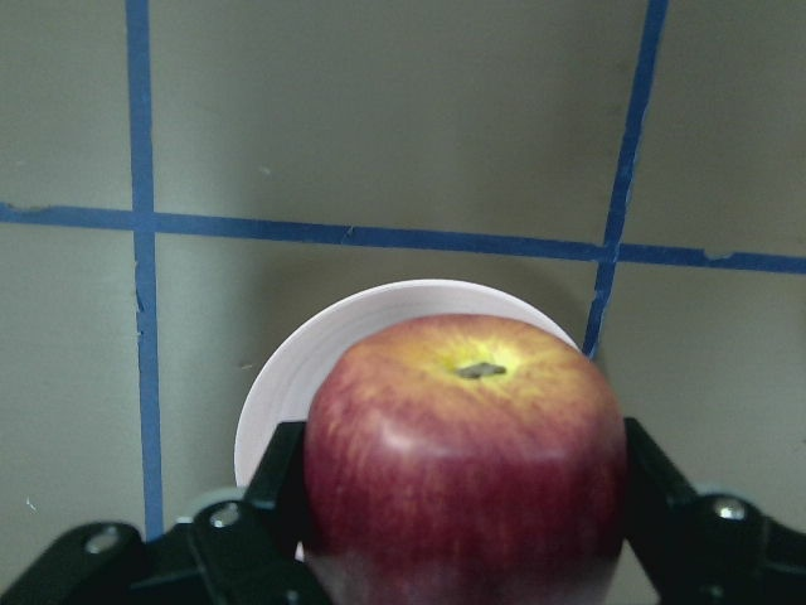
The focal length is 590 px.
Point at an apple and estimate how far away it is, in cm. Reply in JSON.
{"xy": [466, 444], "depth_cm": 11.3}
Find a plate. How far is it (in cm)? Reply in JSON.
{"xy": [292, 374], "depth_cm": 30.0}
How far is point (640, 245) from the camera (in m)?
0.316
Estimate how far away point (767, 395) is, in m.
0.350
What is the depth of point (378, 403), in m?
0.122
